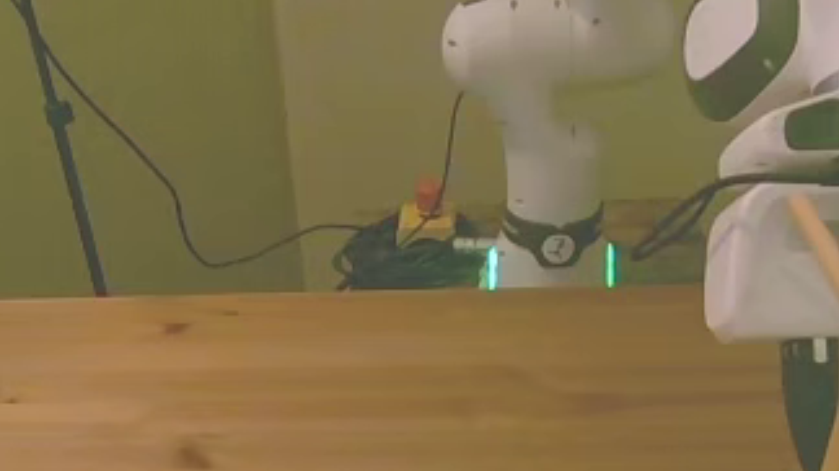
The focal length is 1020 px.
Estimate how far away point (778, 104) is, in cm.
55.4
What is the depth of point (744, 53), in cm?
53.1
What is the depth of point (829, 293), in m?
0.469
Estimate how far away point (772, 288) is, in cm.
46.8
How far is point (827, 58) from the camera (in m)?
0.489
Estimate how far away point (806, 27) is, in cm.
50.7
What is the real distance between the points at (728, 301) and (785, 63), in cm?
14.4
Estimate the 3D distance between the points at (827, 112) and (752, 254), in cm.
7.1
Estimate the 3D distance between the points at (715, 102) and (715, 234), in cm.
12.1
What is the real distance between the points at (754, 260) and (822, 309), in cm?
3.8
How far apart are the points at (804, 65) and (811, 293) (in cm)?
12.9
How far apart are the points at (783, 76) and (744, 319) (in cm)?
14.9
